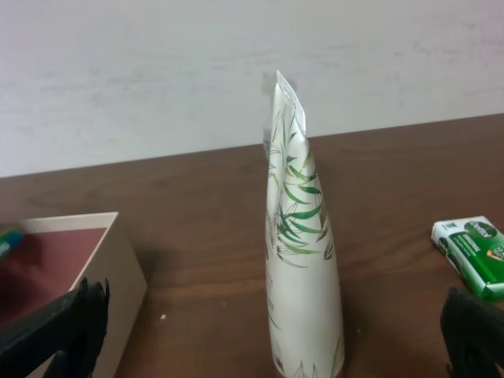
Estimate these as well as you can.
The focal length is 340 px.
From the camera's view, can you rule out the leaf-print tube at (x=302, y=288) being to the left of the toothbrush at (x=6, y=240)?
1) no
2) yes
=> 2
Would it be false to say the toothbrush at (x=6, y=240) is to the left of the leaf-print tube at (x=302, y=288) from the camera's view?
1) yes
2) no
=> 2
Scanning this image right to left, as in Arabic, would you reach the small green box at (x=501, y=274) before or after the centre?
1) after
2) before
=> 2
